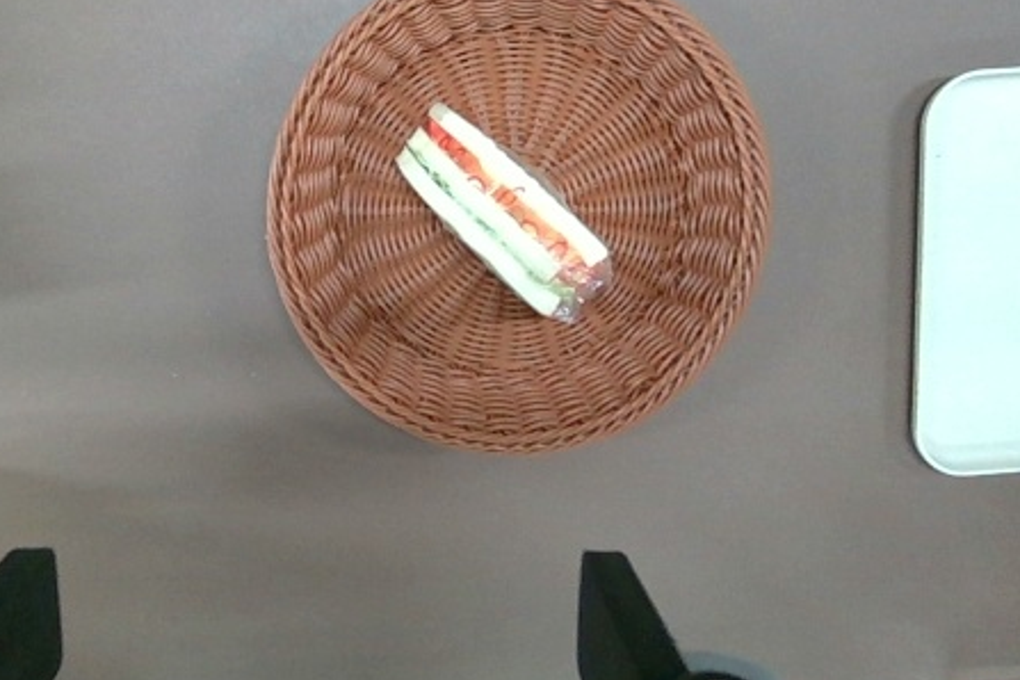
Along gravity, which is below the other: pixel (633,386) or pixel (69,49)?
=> pixel (69,49)
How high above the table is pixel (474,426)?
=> 4.7 centimeters
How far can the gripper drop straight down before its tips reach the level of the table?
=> 42.0 centimeters
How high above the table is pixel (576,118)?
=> 2.3 centimeters
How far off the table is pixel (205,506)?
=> 0.0 centimeters
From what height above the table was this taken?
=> 57.2 centimeters
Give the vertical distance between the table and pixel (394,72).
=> 1.8 centimeters
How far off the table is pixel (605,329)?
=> 1.5 centimeters
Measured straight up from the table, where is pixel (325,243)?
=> 2.6 centimeters
